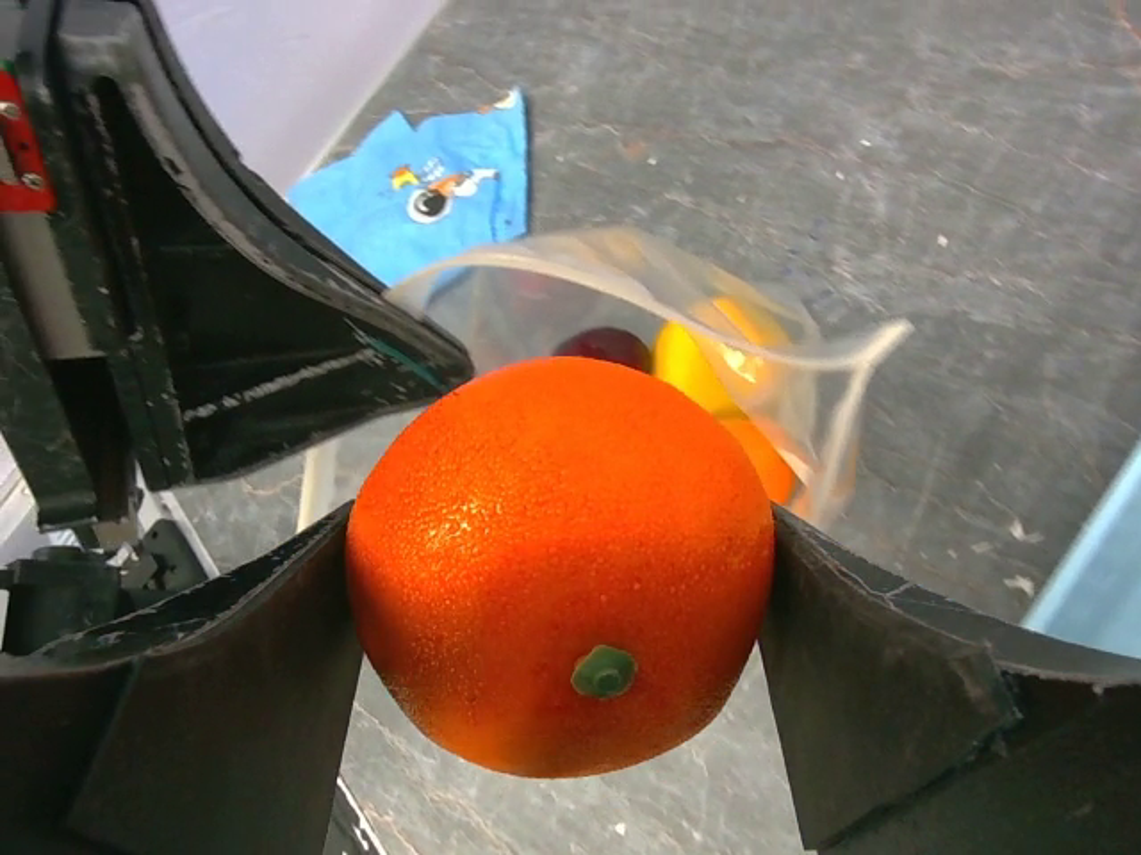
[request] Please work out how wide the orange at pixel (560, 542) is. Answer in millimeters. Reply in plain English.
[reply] Just about 70 mm.
